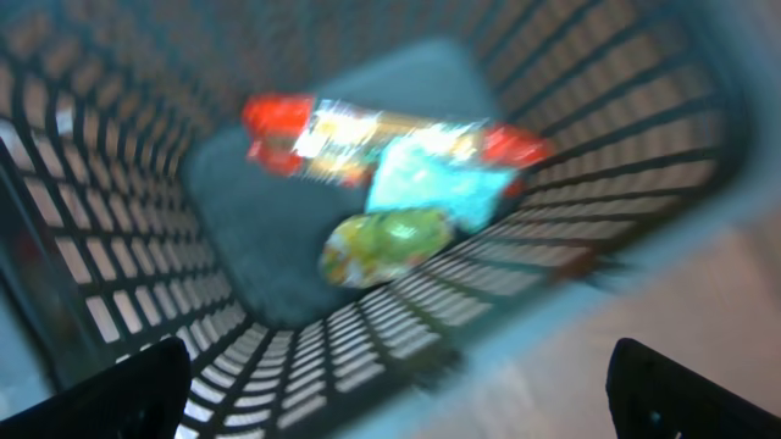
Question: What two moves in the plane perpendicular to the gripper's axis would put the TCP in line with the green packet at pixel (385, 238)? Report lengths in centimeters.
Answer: In the gripper frame, pointing the fingers straight at the green packet at pixel (385, 238) calls for a shift of 0.8cm left and 12.6cm down.

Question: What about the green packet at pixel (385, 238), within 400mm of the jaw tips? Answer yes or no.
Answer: yes

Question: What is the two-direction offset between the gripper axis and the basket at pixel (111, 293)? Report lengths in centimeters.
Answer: The alignment correction needed for the basket at pixel (111, 293) in the gripper's own frame is 16.6cm left and 6.9cm down.

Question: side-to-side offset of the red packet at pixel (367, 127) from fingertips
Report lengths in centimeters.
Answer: Laterally, the red packet at pixel (367, 127) lies away from the gripper tips by 2.5cm left.

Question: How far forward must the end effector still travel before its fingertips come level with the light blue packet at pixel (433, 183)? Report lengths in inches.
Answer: Counting only the direction the gripper points, the light blue packet at pixel (433, 183) is ahead of the jaw tips by 13.0in.

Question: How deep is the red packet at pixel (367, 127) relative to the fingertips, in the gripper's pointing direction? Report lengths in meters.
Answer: The remaining forward travel before the fingers are even with the red packet at pixel (367, 127) is 0.339m.

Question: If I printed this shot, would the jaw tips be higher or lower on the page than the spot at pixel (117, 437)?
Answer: In the shot, the jaw tips appear higher than the spot at pixel (117, 437).

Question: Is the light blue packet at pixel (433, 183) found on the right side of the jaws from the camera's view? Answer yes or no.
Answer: yes

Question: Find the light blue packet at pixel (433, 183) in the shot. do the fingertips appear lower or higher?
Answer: The fingertips are lower in the shot.

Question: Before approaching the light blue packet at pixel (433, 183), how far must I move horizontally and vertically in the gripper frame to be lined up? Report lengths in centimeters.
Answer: In the gripper's frame, pointing the fingers straight at the light blue packet at pixel (433, 183) calls for a shift of 4.4cm right and 7.9cm down.

